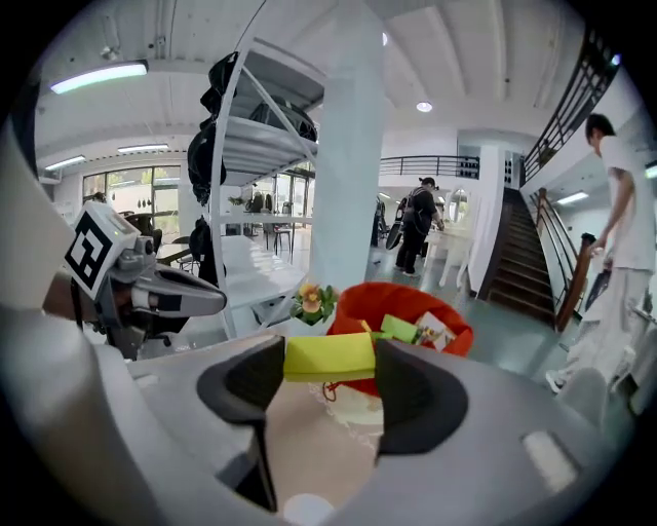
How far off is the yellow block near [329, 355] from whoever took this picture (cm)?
9.4 cm
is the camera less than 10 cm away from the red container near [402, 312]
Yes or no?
no
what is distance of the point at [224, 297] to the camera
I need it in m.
0.165 m
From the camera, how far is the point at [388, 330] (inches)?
9.9 in
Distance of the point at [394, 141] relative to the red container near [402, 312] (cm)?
685.7 cm
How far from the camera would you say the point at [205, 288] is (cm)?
15.9 cm
